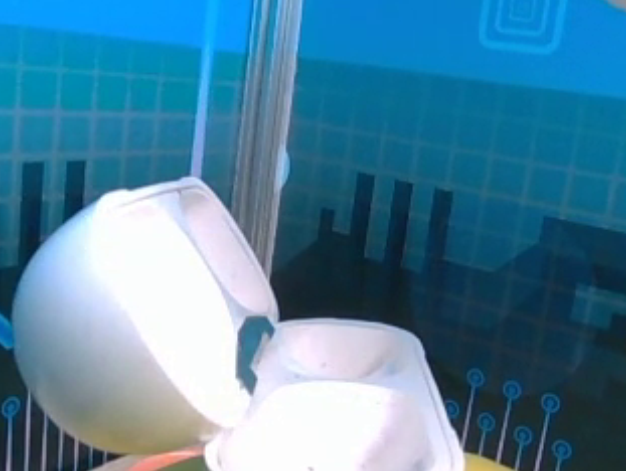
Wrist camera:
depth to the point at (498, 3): 27 inches.
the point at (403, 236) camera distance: 31 inches.
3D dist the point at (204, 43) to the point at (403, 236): 11 inches.
